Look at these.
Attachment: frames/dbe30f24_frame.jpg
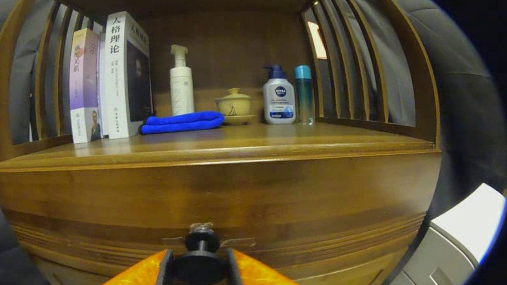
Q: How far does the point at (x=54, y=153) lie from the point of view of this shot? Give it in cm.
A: 16.4cm
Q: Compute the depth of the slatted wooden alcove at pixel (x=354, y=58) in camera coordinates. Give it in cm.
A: 32.4cm
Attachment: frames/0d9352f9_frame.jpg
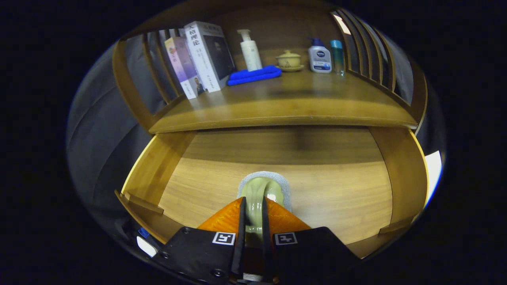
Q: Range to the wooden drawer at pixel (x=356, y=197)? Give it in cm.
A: 14.7cm
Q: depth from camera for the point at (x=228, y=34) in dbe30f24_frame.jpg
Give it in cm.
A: 46.5cm
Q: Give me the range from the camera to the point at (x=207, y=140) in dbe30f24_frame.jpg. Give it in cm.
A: 20.3cm
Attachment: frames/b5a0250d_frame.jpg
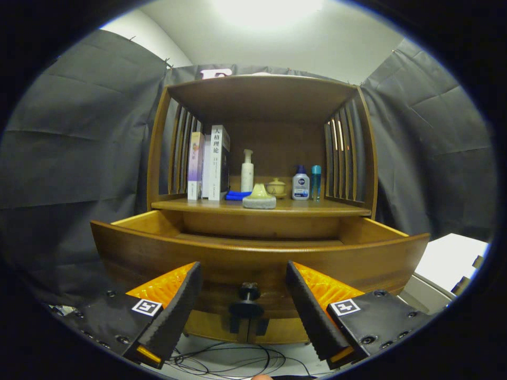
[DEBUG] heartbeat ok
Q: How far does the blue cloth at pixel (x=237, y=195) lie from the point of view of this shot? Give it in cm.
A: 53.2cm
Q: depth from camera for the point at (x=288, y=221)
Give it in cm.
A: 47.1cm
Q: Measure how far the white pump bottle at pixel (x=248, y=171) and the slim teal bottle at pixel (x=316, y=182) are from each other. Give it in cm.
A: 24.7cm
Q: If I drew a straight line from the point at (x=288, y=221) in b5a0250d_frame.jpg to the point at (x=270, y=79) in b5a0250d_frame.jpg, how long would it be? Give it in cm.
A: 45.3cm
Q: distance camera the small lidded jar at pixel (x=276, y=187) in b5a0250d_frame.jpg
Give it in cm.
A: 59.4cm
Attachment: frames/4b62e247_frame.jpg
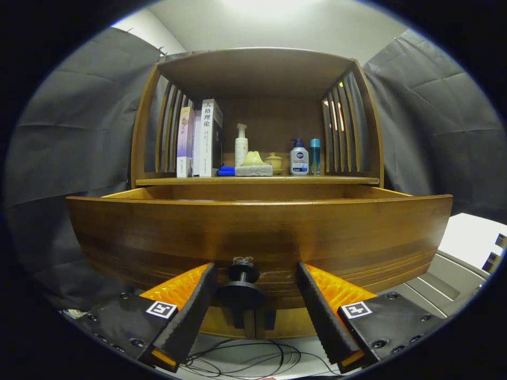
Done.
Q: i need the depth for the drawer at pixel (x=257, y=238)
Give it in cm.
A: 13.7cm
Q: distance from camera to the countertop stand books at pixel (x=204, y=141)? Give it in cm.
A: 45.8cm
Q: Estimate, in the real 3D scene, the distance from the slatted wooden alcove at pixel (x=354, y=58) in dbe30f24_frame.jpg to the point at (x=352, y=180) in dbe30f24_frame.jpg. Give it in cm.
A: 28.5cm
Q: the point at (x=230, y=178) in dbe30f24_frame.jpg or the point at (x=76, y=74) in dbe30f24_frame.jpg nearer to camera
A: The point at (x=230, y=178) in dbe30f24_frame.jpg
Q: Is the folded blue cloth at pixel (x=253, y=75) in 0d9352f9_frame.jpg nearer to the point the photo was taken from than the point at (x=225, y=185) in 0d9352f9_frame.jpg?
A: Nope
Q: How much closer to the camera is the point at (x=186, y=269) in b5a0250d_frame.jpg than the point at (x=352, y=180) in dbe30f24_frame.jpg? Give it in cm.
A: 4.6cm
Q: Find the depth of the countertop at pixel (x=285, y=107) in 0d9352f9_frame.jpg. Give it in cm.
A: 15.5cm
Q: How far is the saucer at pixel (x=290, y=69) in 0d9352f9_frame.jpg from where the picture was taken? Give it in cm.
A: 28.2cm
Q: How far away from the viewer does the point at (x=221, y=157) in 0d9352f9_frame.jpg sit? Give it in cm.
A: 26.7cm
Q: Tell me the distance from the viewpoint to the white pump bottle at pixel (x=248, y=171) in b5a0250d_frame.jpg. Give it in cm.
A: 59.1cm
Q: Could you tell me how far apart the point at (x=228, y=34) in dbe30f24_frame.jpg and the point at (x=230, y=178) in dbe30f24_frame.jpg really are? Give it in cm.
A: 46.8cm
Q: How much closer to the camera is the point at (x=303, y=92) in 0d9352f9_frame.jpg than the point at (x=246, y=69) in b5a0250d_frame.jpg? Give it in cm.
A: 105.0cm
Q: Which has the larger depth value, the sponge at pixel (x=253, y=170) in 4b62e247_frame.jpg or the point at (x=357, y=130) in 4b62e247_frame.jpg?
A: The point at (x=357, y=130) in 4b62e247_frame.jpg
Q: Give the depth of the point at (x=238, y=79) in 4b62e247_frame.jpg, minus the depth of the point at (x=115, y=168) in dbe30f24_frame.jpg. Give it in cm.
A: 33.3cm
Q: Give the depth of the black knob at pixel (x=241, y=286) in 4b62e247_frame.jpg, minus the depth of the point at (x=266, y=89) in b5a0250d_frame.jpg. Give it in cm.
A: -31.6cm
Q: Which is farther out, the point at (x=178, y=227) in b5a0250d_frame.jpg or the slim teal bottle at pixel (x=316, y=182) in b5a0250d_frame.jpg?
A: The slim teal bottle at pixel (x=316, y=182) in b5a0250d_frame.jpg
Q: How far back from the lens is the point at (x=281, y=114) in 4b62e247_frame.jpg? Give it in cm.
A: 63.2cm
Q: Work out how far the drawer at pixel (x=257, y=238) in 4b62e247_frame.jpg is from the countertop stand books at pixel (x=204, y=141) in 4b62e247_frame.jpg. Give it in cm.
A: 40.2cm
